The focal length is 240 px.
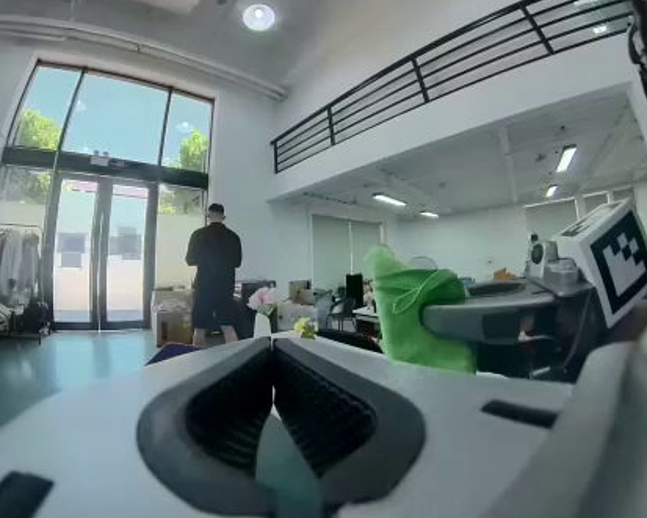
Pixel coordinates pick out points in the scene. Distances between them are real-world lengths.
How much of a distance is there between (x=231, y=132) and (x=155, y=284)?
3059 millimetres

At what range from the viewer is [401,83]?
264.7cm

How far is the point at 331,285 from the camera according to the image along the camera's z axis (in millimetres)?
5674

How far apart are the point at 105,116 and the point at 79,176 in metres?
1.135

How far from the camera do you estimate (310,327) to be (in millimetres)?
1059

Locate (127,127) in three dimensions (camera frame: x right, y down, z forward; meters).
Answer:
(-3.109, -2.114, 2.598)

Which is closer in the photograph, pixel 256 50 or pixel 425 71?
pixel 425 71

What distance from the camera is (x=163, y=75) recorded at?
8.941ft

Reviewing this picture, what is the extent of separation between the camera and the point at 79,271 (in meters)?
2.238

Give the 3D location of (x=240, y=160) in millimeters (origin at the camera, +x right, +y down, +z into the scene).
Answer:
(-1492, -1829, 3914)

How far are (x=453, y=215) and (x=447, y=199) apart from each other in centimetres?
151.1

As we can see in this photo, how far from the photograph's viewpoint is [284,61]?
3.826 m

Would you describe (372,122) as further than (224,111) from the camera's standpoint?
No

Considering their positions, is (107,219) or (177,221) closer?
(107,219)

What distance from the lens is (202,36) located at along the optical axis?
2.760 metres

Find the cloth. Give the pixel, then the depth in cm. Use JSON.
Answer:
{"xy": [417, 305], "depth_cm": 19.1}

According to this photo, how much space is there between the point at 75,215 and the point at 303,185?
360.0cm

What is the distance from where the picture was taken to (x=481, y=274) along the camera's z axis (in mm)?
6159
